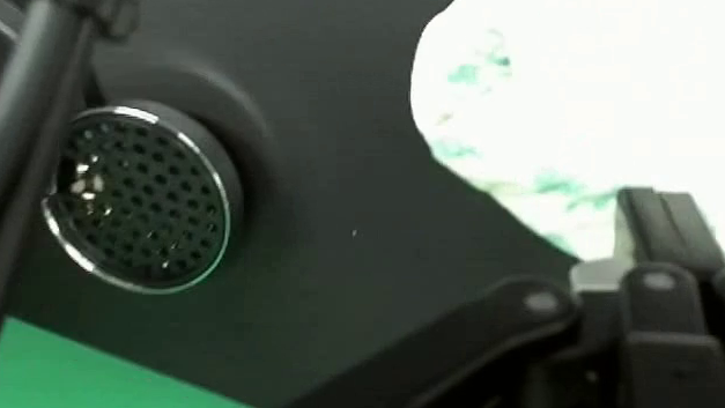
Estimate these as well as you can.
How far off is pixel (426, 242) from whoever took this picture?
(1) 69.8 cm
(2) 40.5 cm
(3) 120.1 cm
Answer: 2
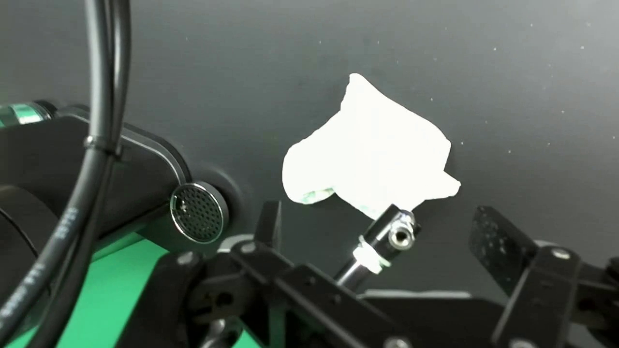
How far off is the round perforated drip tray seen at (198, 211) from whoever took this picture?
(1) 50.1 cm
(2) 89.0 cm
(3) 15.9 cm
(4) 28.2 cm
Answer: 1
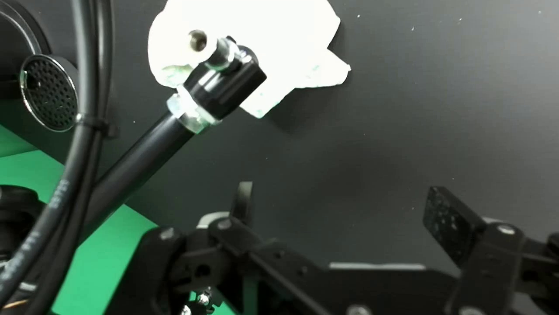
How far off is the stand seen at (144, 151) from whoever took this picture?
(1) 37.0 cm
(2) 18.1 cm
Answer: 2
